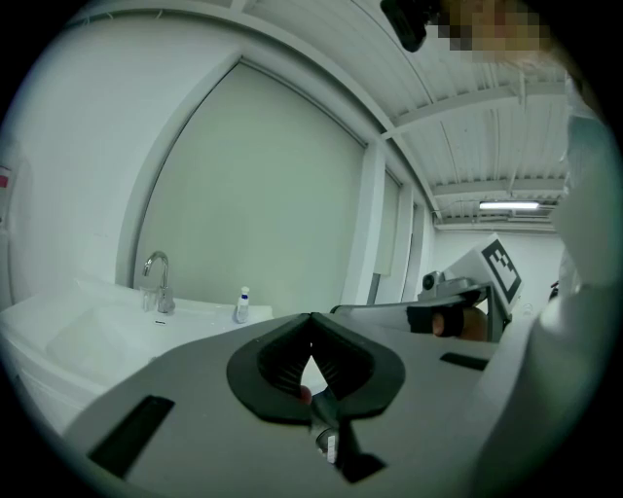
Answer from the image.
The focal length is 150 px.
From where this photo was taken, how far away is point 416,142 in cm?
136cm
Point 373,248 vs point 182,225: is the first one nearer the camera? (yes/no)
no
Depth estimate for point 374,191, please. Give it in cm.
122cm
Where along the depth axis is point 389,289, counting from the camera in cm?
172cm
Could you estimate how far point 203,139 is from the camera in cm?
59cm
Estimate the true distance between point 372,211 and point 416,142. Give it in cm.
127cm
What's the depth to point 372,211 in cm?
121cm
